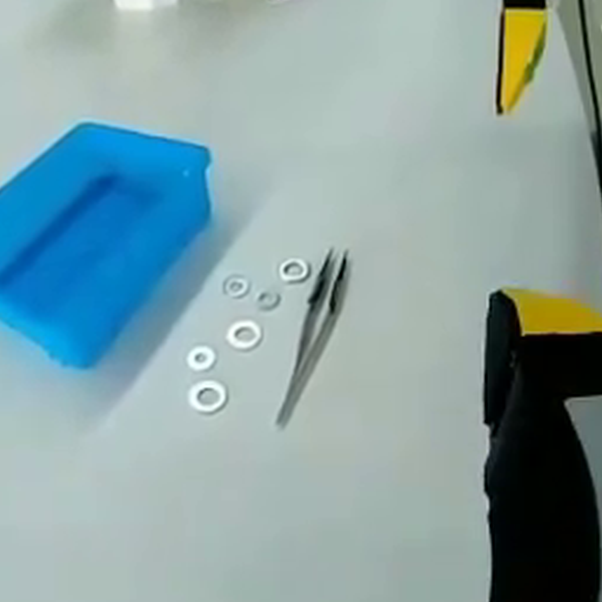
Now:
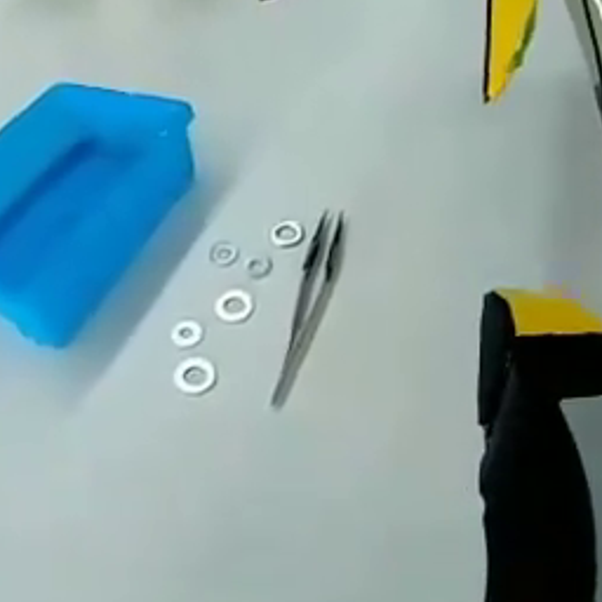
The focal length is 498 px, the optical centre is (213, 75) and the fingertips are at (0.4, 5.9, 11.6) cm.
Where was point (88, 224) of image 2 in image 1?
[115, 259]
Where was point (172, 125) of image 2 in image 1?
[192, 167]
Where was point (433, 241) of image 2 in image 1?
[431, 277]
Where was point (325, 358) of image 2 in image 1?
[329, 382]
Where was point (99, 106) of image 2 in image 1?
[123, 147]
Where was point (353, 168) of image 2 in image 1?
[357, 205]
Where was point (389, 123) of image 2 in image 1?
[394, 165]
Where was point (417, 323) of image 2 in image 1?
[413, 352]
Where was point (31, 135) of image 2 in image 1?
[58, 171]
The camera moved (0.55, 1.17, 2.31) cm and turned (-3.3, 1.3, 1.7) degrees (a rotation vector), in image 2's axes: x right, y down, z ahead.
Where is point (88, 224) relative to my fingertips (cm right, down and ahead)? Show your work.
Match in image 1: (115, 259)
Lens distortion: large, but it mostly cancels out here
With the camera's turn undone = (115, 259) rotated by (3.3, -1.3, -1.7) degrees = (110, 231)
Parallax in x = 110 - 88 = 22 px
Pixels from centre = 110 - 213 = -103 px
Depth = (focal length * move right - pixels from centre * move ahead) / parallax = (498 * 0.55 - (-103) * 2.31) / 22 = (273.9 - (-237.93)) / 22 = 511.83 / 22 = 23.3 cm
Right of the camera: about -6.2 cm
Down from the camera: about 7.4 cm
Offset = (right, down, depth) - fingertips = (-6.2, 7.4, 23.3) - (0.4, 5.9, 11.6) = (-6.6, 1.5, 11.7) cm
Between the fingers? no
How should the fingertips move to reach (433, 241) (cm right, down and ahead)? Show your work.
Match in image 1: (431, 277)
Lens distortion: too large to triangulate
Depth by eye: about 24.3 cm
Right of the camera: about 12.1 cm
Down from the camera: about 9.1 cm
Offset = (right, down, depth) - fingertips = (12.1, 9.1, 24.3) - (0.4, 5.9, 11.6) = (11.7, 3.2, 12.7) cm
Between the fingers? no
